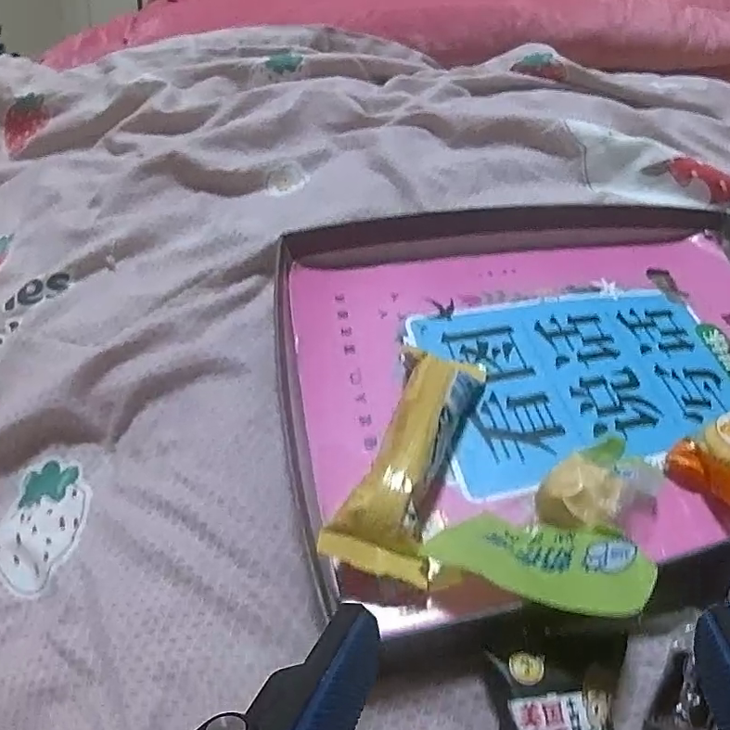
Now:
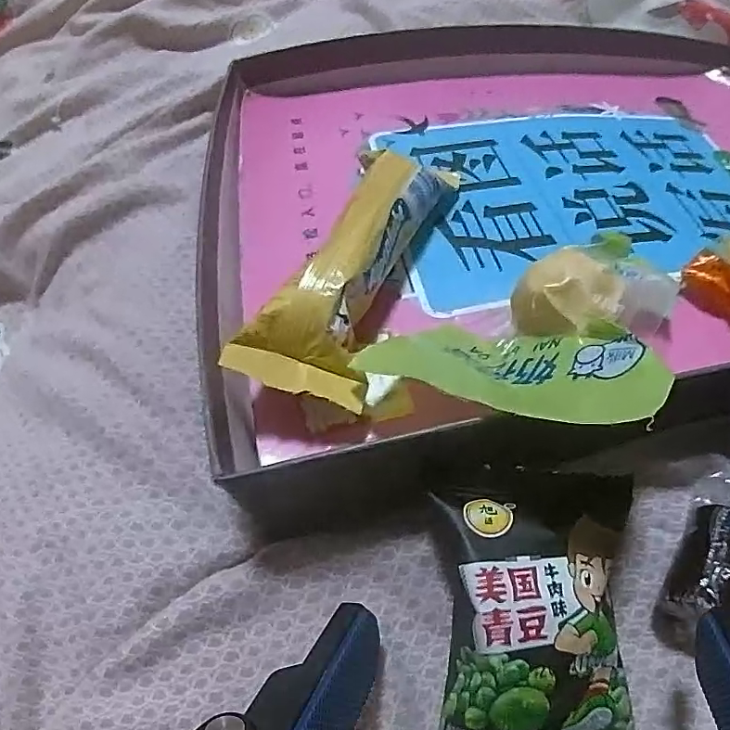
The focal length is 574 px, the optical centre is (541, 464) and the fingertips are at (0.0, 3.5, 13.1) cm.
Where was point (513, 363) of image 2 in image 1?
[539, 550]
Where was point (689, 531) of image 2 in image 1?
[668, 669]
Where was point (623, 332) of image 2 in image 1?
[621, 533]
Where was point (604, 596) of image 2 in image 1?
[608, 719]
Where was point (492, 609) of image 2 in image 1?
out of view
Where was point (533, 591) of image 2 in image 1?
[559, 718]
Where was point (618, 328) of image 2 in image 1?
[617, 530]
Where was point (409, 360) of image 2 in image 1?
[461, 549]
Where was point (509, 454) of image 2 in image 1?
[538, 622]
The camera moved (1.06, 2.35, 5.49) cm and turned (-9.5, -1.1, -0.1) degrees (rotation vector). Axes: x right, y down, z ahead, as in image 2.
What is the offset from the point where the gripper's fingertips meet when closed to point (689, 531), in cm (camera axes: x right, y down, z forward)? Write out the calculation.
Match in image 1: (668, 669)
Lens distortion: too large to triangulate
Depth ≈ 14.6 cm
Right of the camera = (x - centre x) · depth / focal length = (689 - 541) · 14.6 / 574 = 3.8 cm
Down from the camera = (y - centre y) · depth / focal length = (531 - 464) · 14.6 / 574 = 1.7 cm
From the fingertips = (right, down, depth) - fingertips = (3.8, 1.7, 14.6) - (0.0, 3.5, 13.1) = (3.8, -1.8, 1.5) cm
Would closing now pinch that exact spot? no
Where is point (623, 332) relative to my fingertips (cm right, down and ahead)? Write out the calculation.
Match in image 1: (621, 533)
Lens distortion: small
Without the rotation = (621, 533) rotated by (9.5, 1.1, 0.1) degrees = (632, 438)
Shift in y = 438 - 332 = 106 px
Pixels from centre = 438 - 464 = -26 px
Depth = (focal length · move down - pixels from centre · move ahead) / shift = (574 · 2.35 - (-26) · 5.49) / 106 = (1348.9 - (-142.74)) / 106 = 1491.64 / 106 = 14.1 cm
Right of the camera = (x - centre x) · depth / focal length = (623 - 541) · 14.1 / 574 = 2.0 cm
Down from the camera = (y - centre y) · depth / focal length = (332 - 464) · 14.1 / 574 = -3.2 cm
From the fingertips = (right, down, depth) - fingertips = (2.0, -3.2, 14.1) - (0.0, 3.5, 13.1) = (2.0, -6.7, 1.0) cm
Would closing now pinch that exact spot? no
